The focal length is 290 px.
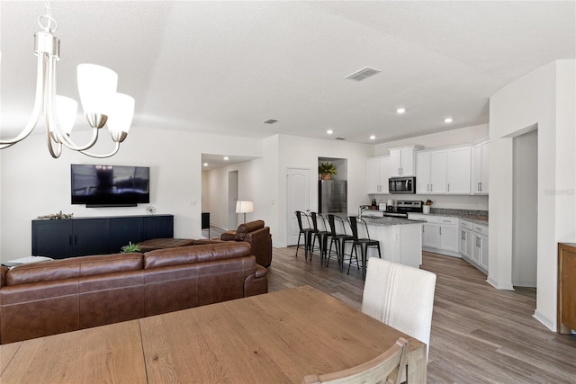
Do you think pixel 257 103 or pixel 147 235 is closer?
pixel 257 103

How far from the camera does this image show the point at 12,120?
14.1 feet

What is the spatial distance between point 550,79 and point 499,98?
955 millimetres

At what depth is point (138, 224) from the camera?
5.64m

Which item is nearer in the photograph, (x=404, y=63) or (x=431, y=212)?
(x=404, y=63)

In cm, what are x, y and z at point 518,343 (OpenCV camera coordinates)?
(205, 135, 253)

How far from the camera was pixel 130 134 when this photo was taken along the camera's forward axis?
19.6ft

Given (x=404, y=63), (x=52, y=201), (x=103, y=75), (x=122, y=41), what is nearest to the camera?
(x=103, y=75)

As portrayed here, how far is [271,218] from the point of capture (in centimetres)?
712

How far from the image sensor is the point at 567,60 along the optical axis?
2912 millimetres

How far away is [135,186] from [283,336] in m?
5.70

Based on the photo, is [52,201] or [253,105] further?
[52,201]

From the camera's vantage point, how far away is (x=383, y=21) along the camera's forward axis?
7.54ft

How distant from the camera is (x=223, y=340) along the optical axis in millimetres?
1163

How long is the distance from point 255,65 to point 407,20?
1.55 m

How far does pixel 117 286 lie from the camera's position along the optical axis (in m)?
2.15

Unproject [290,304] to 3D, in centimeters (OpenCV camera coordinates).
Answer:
(1, 60, 153)

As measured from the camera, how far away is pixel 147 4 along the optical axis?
205 cm

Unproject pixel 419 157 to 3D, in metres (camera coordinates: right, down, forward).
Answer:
(3.14, -0.82, 6.80)

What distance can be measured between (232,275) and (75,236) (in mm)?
4166

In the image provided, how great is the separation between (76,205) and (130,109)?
4.90 m

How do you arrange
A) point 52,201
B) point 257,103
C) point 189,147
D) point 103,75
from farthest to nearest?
1. point 189,147
2. point 52,201
3. point 257,103
4. point 103,75

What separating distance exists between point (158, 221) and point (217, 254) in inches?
150
